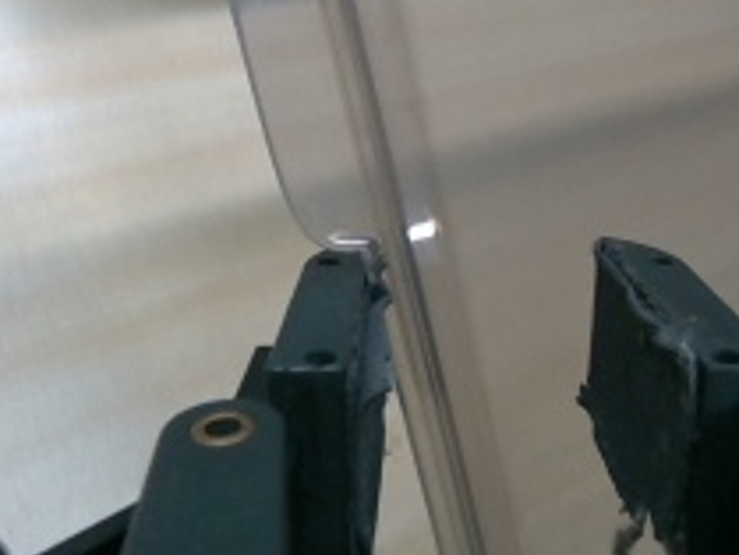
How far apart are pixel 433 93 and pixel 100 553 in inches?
6.47

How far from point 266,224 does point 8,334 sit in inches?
2.28

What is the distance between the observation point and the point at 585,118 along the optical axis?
0.717 feet

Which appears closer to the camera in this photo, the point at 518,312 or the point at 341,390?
the point at 341,390

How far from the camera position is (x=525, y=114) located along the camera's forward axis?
0.699 ft

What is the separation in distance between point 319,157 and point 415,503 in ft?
0.289

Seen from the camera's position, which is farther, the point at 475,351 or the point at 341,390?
the point at 475,351

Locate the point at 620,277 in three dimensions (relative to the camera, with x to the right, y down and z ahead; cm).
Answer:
(3.1, 0.0, 9.3)

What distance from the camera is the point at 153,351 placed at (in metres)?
0.158

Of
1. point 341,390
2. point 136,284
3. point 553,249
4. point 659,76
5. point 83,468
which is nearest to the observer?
point 341,390

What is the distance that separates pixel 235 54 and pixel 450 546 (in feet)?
0.449

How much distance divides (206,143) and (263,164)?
1.4 cm

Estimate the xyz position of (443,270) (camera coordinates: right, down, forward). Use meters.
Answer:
(0.018, -0.002, 0.183)

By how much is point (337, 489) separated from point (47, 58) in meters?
0.154

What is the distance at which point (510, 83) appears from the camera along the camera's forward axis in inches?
8.52

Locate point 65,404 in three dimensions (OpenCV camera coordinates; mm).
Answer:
(-56, 24, 148)

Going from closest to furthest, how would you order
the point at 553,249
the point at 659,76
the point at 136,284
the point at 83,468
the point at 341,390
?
1. the point at 341,390
2. the point at 83,468
3. the point at 136,284
4. the point at 553,249
5. the point at 659,76

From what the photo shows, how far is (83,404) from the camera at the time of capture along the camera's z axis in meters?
0.149

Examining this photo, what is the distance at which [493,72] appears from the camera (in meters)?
0.216

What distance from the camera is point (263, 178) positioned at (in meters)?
0.187

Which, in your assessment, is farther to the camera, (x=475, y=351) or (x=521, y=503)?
(x=475, y=351)

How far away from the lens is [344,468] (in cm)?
7.7

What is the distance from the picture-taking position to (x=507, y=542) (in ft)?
0.477
